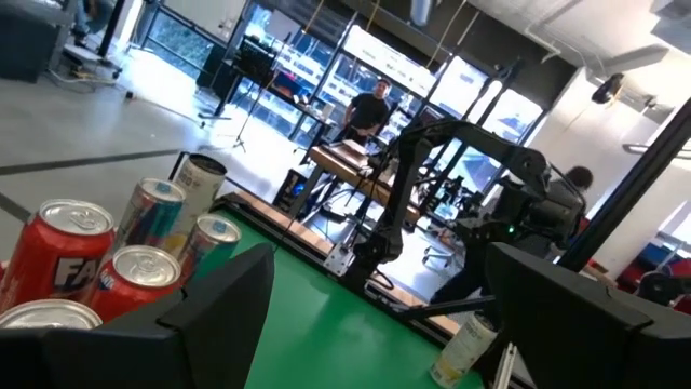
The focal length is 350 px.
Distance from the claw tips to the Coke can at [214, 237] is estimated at 32.2 cm.
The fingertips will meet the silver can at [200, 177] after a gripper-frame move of 21.0 cm to the left, 7.8 cm down and 34.9 cm forward.
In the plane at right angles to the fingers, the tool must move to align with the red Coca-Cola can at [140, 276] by 18.5 cm to the left and 10.5 cm down.
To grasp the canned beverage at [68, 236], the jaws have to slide left.
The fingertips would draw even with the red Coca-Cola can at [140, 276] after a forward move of 15.4 cm.
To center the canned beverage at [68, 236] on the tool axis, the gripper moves 24.5 cm to the left and 7.3 cm down.
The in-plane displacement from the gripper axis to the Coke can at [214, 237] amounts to 16.1 cm to the left and 11.8 cm down.
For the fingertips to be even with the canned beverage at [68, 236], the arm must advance 16.3 cm.
